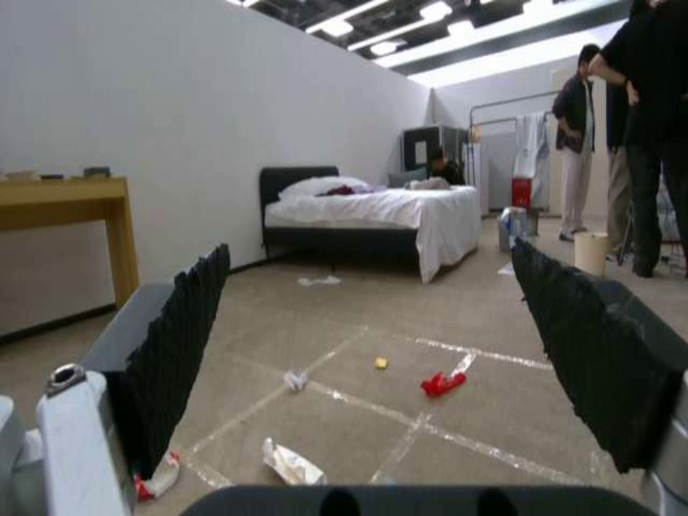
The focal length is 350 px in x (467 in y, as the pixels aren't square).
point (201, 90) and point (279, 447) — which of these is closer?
point (279, 447)

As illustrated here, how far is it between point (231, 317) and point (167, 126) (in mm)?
1567

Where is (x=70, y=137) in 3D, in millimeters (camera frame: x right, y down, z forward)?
(-1982, -653, 2513)

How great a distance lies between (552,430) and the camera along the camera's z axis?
113.0 centimetres

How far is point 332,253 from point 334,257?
4.7cm

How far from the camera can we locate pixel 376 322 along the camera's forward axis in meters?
2.091

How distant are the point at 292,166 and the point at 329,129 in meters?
0.861

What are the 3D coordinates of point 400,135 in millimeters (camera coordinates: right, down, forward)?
(1030, -1691, 6434)

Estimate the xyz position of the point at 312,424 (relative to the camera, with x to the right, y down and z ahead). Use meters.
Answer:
(-0.114, 0.451, 1.259)

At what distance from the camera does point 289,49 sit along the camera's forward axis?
4220mm

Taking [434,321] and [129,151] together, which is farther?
[129,151]

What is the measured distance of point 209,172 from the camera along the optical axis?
339.2 cm

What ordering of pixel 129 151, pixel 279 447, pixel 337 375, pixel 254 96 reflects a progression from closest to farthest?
pixel 279 447 → pixel 337 375 → pixel 129 151 → pixel 254 96

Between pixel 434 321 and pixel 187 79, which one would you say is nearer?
pixel 434 321

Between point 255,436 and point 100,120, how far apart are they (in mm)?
2462

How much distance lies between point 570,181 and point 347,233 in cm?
264.7

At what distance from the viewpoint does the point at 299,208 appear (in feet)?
11.783

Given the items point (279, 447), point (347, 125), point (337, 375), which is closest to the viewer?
point (279, 447)

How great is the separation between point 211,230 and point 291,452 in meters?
2.648

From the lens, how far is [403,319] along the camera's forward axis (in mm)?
2107

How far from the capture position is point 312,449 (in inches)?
44.68

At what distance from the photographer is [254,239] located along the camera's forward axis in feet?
12.481

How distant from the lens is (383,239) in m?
3.015
